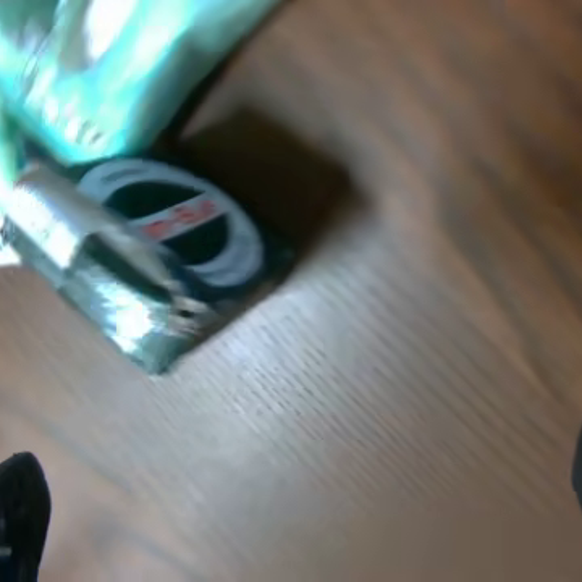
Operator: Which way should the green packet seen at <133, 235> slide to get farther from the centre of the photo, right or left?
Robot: left
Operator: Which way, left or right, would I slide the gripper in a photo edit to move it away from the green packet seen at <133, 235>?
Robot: right
